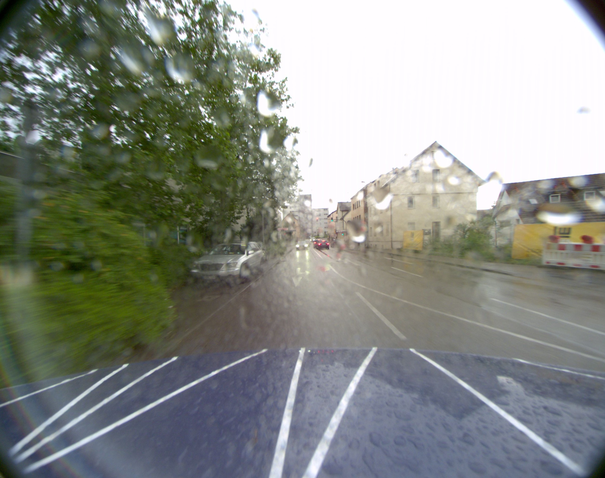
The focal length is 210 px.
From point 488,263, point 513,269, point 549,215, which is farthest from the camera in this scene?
point 549,215

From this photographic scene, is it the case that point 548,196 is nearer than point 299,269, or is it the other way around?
point 299,269

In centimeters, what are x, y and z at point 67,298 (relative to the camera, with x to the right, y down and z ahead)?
(-273, 66, 245)

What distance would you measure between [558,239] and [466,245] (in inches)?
218

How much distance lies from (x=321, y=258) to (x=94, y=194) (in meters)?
15.0

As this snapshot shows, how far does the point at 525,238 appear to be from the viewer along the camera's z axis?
10.5m

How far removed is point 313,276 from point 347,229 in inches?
1376

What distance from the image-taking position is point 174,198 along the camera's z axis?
712 centimetres

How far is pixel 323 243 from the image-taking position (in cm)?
3270

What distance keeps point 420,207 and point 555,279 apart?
677 inches

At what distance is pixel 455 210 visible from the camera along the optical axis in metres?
23.4

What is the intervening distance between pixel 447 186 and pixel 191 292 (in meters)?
26.4

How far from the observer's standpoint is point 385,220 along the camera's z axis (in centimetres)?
2568

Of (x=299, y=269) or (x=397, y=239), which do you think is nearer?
(x=299, y=269)

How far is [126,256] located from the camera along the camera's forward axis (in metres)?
3.28

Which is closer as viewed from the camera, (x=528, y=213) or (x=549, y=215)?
(x=549, y=215)

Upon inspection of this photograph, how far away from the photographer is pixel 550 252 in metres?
8.73

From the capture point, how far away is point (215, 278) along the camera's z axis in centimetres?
741

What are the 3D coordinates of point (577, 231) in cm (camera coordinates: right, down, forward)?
(1141, -41, 885)

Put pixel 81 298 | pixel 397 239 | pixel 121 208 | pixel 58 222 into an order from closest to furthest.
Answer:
pixel 81 298
pixel 58 222
pixel 121 208
pixel 397 239

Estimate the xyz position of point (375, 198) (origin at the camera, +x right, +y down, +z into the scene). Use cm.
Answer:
(979, -578, 2882)

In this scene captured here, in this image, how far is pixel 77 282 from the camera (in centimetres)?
320

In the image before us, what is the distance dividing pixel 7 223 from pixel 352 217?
142ft
